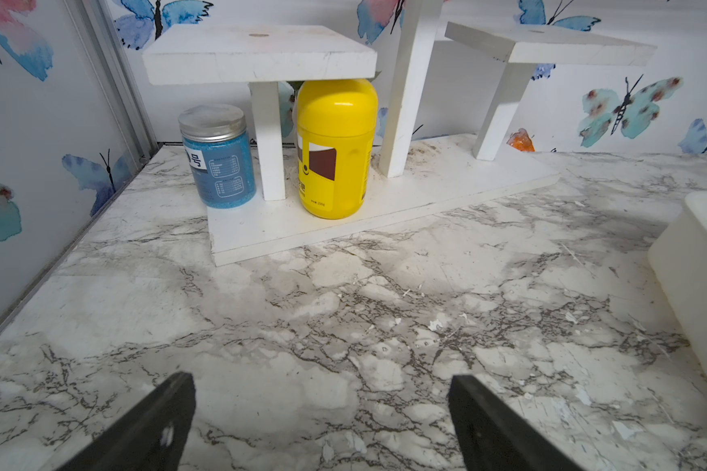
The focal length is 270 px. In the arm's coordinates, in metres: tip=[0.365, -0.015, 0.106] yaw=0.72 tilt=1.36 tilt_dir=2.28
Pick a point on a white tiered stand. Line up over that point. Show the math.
White tiered stand: at (443, 179)
Where the gripper would land: (315, 467)
Error right in the image ≈ 0.160 m
Error up in the image ≈ 0.269 m
Image right, in the arm's axes = (cos(yaw), sin(yaw)) = (cos(0.72), sin(0.72)) = (0.752, 0.659)
Image up, in the arm's axes = (-sin(yaw), cos(yaw)) = (-0.659, 0.752)
Move = error right × image right + error up × image up = 0.160 × (0.752, 0.659) + 0.269 × (-0.659, 0.752) = (-0.057, 0.308) m
New position = tip + move = (0.365, -0.015) + (-0.057, 0.308) = (0.308, 0.293) m
Distance to move = √((-0.057)² + 0.308²) = 0.313 m
Lined up before moving (within 0.02 m)? 0.313 ≥ 0.02, so no
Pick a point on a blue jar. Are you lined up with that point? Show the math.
Blue jar: at (213, 125)
Where the gripper would land: (315, 467)
Error right in the image ≈ -0.097 m
Error up in the image ≈ 0.208 m
Image right, in the arm's axes = (cos(yaw), sin(yaw)) = (cos(0.72), sin(0.72)) = (0.752, 0.659)
Image up, in the arm's axes = (-sin(yaw), cos(yaw)) = (-0.659, 0.752)
Move = error right × image right + error up × image up = -0.097 × (0.752, 0.659) + 0.208 × (-0.659, 0.752) = (-0.210, 0.092) m
New position = tip + move = (0.365, -0.015) + (-0.210, 0.092) = (0.155, 0.077) m
Distance to move = √((-0.210)² + 0.092²) = 0.229 m
Lined up (within 0.02 m)? 0.229 ≥ 0.02, so no
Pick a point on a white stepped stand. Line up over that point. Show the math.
White stepped stand: at (261, 56)
Where the gripper would land: (315, 467)
Error right in the image ≈ -0.038 m
Error up in the image ≈ 0.155 m
Image right, in the arm's axes = (cos(yaw), sin(yaw)) = (cos(0.72), sin(0.72)) = (0.752, 0.659)
Image up, in the arm's axes = (-sin(yaw), cos(yaw)) = (-0.659, 0.752)
Move = error right × image right + error up × image up = -0.038 × (0.752, 0.659) + 0.155 × (-0.659, 0.752) = (-0.131, 0.092) m
New position = tip + move = (0.365, -0.015) + (-0.131, 0.092) = (0.234, 0.077) m
Distance to move = √((-0.131)² + 0.092²) = 0.160 m
Lined up before moving (within 0.02 m)? 0.160 ≥ 0.02, so no
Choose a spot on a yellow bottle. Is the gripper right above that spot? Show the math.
Yellow bottle: at (337, 104)
Where the gripper would land: (315, 467)
Error right in the image ≈ 0.012 m
Error up in the image ≈ 0.182 m
Image right, in the arm's axes = (cos(yaw), sin(yaw)) = (cos(0.72), sin(0.72)) = (0.752, 0.659)
Image up, in the arm's axes = (-sin(yaw), cos(yaw)) = (-0.659, 0.752)
Move = error right × image right + error up × image up = 0.012 × (0.752, 0.659) + 0.182 × (-0.659, 0.752) = (-0.111, 0.145) m
New position = tip + move = (0.365, -0.015) + (-0.111, 0.145) = (0.254, 0.130) m
Distance to move = √((-0.111)² + 0.145²) = 0.183 m
Lined up (within 0.02 m)? 0.183 ≥ 0.02, so no
